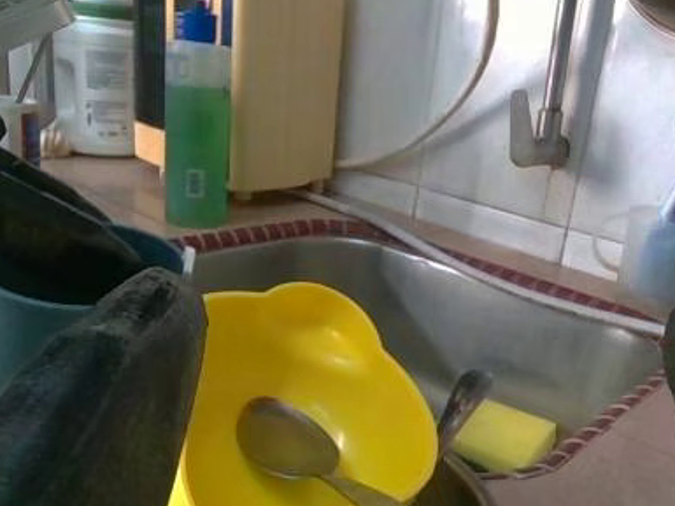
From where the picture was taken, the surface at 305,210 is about 0.799 m away.
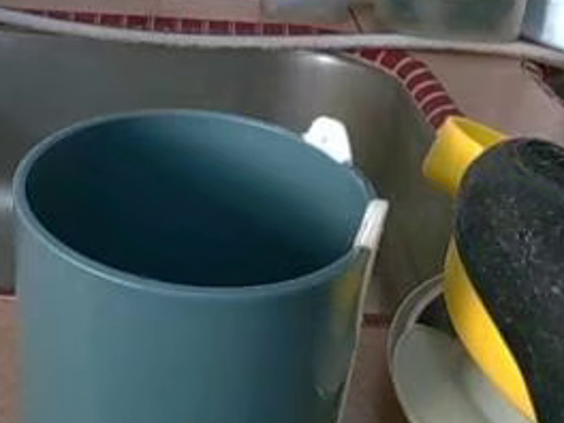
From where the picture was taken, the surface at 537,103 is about 0.532 m away.
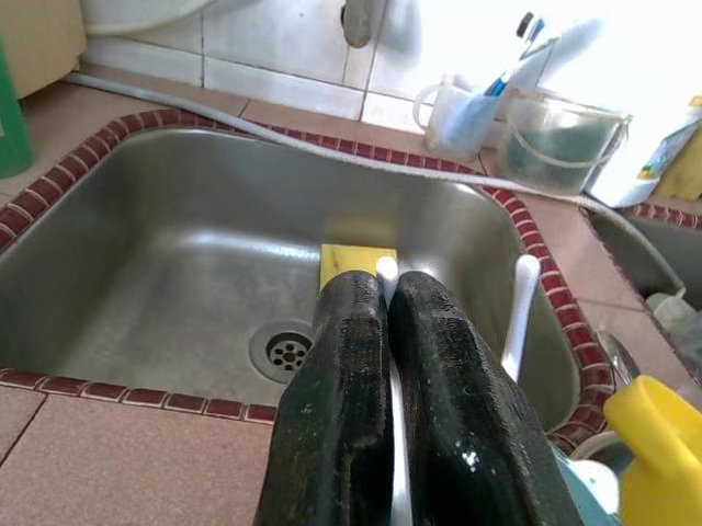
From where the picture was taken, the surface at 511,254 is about 0.428 m away.
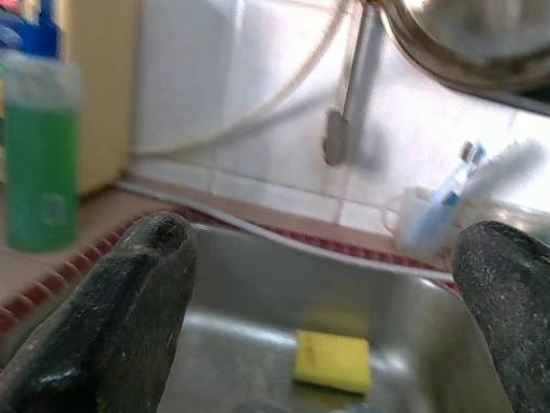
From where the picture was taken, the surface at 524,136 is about 0.538 m away.
